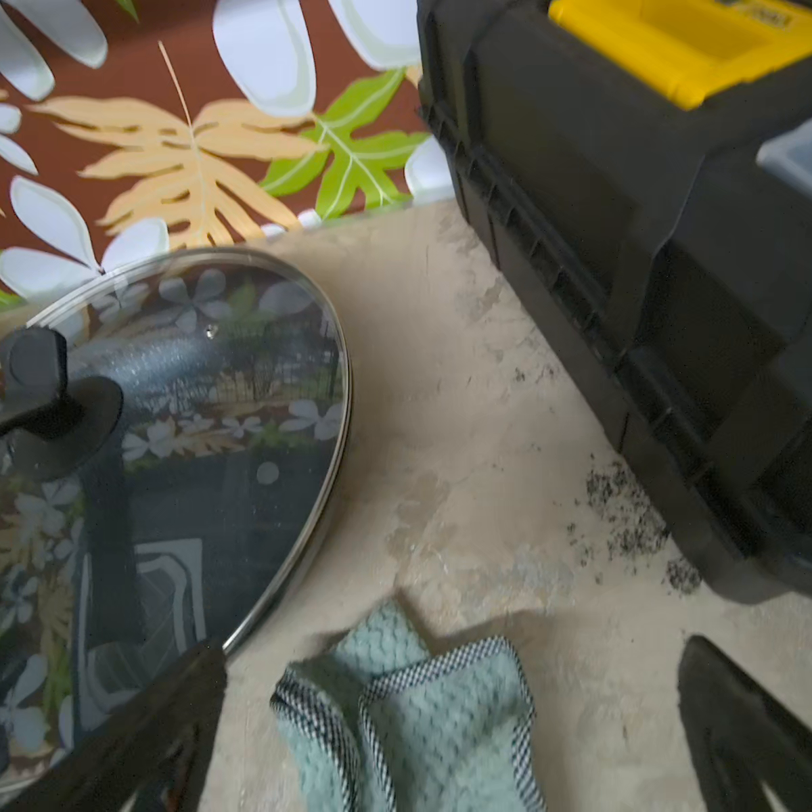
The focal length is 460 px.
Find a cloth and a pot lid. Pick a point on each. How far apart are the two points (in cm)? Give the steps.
Cloth: pixel (406, 729), depth ≈ 23.7 cm
Pot lid: pixel (59, 573), depth ≈ 23.5 cm
Offset in the image plane ≈ 19.5 cm
Depth offset = 23.7 - 23.5 = 0.2 cm
Straight-line distance = √(offset in the image plane² + depth offset²) = √(19.5² + 0.2²) = 19.5 cm
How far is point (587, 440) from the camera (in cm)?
30.7
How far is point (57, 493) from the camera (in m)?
0.251
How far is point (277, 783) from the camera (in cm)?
24.4
